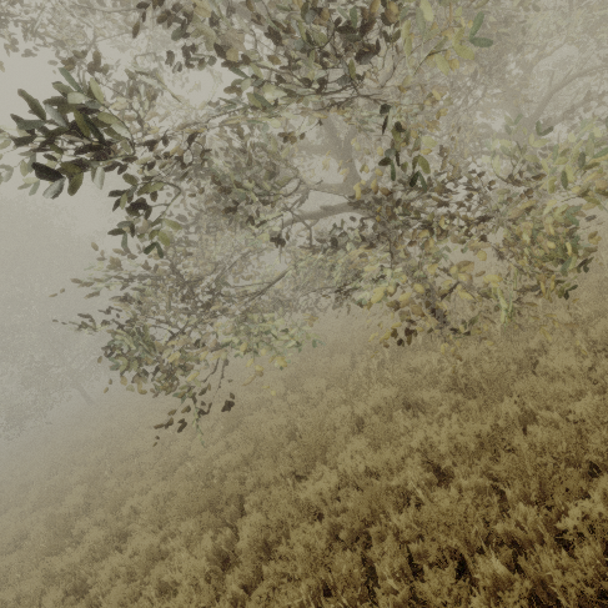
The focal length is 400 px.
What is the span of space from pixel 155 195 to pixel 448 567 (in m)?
4.95

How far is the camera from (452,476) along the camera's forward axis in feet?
18.5

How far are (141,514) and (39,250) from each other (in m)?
28.3

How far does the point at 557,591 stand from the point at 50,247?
34262 mm

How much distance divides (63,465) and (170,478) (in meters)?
9.82

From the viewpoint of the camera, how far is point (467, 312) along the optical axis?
32.3 feet

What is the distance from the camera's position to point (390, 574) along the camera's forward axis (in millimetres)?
4569

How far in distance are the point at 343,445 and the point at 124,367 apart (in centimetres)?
416

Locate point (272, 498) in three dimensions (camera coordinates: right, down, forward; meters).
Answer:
(-0.44, 2.96, 6.56)

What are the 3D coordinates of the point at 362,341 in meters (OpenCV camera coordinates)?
(1.87, 1.11, 12.50)

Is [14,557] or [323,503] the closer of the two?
[323,503]

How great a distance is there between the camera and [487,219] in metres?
5.24

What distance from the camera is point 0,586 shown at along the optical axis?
9.87m

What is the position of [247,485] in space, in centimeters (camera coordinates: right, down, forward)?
(-100, 330, 789)

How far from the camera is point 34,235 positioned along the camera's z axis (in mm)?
29500

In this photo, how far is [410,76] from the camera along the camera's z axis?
11.1 ft

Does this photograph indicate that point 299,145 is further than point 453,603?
Yes

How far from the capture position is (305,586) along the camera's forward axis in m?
4.99

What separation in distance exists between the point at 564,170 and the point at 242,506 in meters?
7.74

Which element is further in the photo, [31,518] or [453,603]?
[31,518]

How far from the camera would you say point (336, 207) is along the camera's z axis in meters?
9.72

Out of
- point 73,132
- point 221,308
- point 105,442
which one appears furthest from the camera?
point 105,442

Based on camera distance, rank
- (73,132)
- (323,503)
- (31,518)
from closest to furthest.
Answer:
(73,132) → (323,503) → (31,518)
